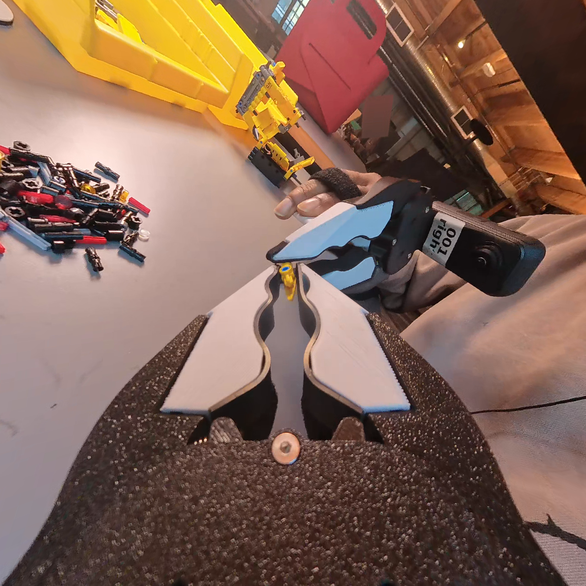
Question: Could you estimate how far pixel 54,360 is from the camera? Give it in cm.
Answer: ~11.4 centimeters

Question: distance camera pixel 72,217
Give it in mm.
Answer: ~152 millimeters

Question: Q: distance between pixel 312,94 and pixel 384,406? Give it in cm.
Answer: ~108.7 centimeters

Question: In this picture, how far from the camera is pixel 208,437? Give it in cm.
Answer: ~6.0 centimeters

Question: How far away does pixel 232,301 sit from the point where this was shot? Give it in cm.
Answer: ~10.4 centimeters

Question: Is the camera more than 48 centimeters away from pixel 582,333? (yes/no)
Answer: No

